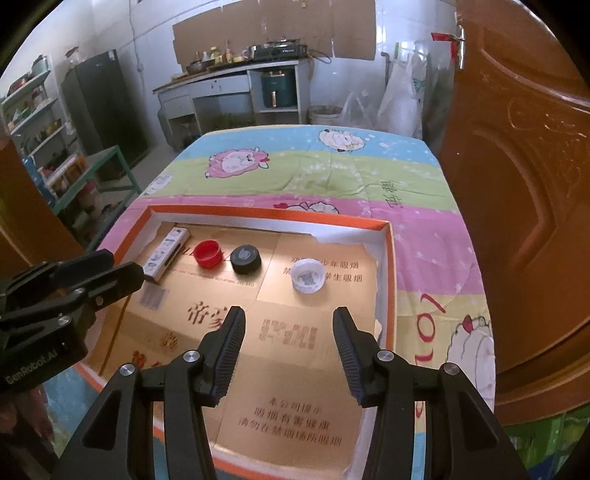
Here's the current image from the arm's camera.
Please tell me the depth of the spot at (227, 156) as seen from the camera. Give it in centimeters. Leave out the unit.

39.0

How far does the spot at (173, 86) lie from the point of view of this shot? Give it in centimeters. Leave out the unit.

122.4

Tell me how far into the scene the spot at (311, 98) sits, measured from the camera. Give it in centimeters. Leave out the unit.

154.9

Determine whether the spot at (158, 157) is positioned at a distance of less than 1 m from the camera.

no

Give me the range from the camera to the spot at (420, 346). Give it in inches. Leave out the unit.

6.3

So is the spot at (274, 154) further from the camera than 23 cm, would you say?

yes

